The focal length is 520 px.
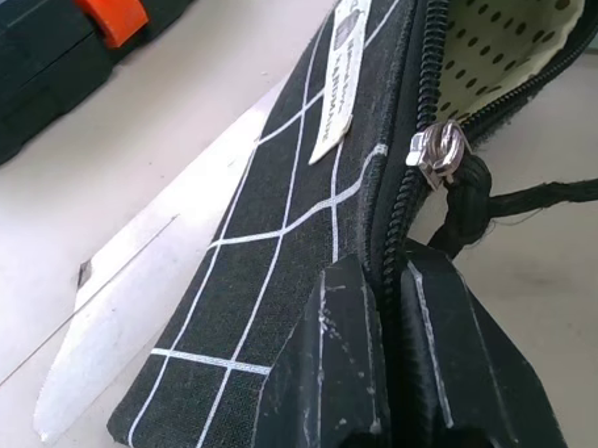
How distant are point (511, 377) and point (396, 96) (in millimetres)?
56

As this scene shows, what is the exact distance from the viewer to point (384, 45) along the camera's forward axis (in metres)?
0.121

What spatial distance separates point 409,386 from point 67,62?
0.296 metres

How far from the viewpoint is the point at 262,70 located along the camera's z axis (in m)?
0.284

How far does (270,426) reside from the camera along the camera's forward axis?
0.061 meters

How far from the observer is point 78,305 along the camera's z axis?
0.206 metres

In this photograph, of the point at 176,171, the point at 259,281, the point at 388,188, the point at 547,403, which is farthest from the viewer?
the point at 176,171

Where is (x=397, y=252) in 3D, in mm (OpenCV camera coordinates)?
(15, 5, 81)

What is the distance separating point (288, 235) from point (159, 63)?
220 mm

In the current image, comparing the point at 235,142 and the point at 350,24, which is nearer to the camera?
the point at 350,24

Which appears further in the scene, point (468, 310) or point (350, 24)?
point (350, 24)

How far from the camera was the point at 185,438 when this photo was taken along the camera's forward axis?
136 mm

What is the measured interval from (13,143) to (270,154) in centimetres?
18.1

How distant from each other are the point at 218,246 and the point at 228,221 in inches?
0.42

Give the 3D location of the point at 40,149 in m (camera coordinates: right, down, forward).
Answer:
(-0.142, -0.041, 0.298)

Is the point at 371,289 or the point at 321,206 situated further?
the point at 321,206

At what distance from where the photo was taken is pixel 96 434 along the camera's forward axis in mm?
165

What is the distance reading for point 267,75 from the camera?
279 mm

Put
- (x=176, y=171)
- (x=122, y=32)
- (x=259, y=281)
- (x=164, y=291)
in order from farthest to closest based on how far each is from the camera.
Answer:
(x=122, y=32), (x=176, y=171), (x=164, y=291), (x=259, y=281)

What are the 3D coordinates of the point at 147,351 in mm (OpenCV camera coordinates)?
(-51, 44, 181)

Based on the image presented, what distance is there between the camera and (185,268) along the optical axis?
20.1 cm

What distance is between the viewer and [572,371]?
0.127 metres

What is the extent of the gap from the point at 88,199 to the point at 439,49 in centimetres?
20.0
